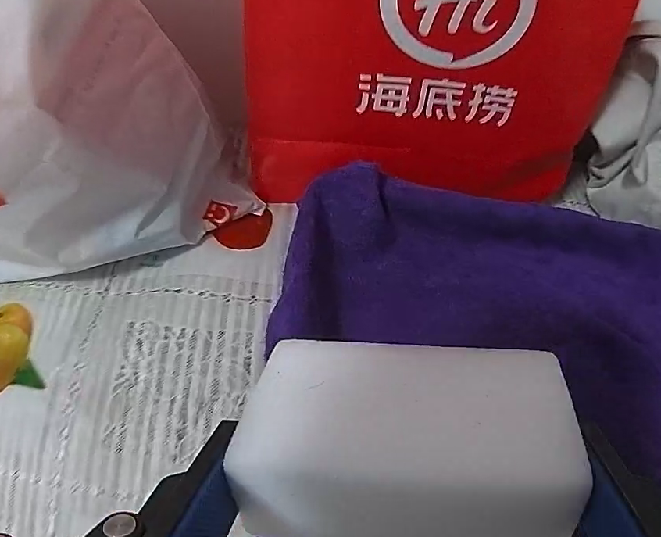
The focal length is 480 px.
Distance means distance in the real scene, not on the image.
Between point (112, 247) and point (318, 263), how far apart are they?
12.2cm

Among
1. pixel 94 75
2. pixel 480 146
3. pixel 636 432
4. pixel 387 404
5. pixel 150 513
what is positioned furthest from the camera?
pixel 480 146

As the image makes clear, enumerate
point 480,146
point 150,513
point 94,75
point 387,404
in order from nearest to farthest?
point 150,513, point 387,404, point 94,75, point 480,146

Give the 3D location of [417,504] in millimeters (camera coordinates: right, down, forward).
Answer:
(17, 48, 89)

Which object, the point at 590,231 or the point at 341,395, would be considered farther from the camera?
the point at 590,231

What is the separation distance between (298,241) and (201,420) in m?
0.109

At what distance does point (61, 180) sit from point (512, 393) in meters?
0.215

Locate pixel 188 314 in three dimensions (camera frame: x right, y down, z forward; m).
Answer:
(-0.083, 0.026, 0.270)

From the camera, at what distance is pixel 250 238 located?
0.310m

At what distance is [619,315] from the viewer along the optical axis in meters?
0.279

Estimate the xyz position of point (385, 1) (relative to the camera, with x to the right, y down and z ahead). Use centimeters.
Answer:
(2.4, -14.1, 22.3)

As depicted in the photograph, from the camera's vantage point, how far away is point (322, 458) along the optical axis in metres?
0.094

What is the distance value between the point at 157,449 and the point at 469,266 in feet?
0.703

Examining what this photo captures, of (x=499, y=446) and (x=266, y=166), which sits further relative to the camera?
(x=266, y=166)

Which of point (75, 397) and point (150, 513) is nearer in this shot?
point (150, 513)

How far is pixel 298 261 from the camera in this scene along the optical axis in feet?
0.835

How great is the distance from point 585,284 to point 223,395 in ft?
0.795

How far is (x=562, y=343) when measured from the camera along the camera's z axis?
0.264 metres

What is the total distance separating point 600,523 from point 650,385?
0.218m

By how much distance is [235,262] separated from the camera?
0.973 ft

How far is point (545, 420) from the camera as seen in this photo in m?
0.097

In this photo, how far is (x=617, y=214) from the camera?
326 millimetres

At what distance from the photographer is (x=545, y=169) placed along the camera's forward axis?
0.311m
